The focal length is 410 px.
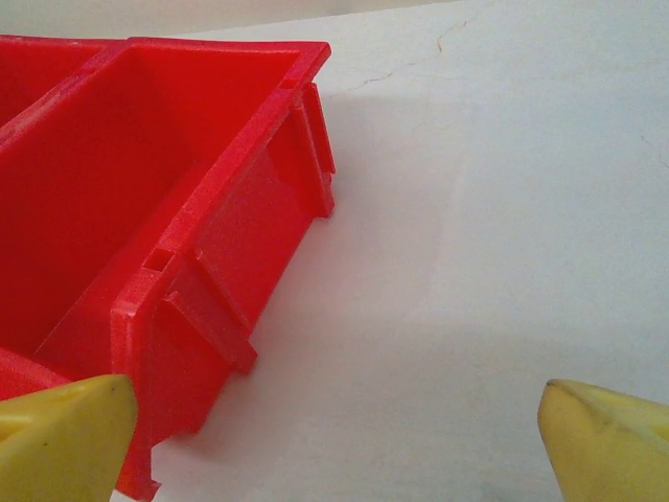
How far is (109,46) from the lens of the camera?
0.21 m

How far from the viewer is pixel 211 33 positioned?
1.320 feet

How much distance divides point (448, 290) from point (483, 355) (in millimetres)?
32

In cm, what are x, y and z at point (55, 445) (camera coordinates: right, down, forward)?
(-4.8, 3.3, 7.0)

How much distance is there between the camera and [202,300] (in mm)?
132

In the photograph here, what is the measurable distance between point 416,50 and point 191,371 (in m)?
0.28

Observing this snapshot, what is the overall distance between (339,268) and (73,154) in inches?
5.43

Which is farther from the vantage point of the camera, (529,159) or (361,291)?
(529,159)

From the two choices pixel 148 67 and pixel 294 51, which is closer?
pixel 294 51

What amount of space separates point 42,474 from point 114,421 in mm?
20

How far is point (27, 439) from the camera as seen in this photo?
0.07 metres

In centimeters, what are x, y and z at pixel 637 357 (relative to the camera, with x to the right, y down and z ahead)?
(11.4, 4.0, 15.2)

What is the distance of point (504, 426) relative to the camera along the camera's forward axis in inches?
5.72

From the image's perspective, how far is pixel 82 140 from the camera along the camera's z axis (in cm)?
19.7

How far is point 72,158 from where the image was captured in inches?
7.63

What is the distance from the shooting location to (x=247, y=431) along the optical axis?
0.522 ft
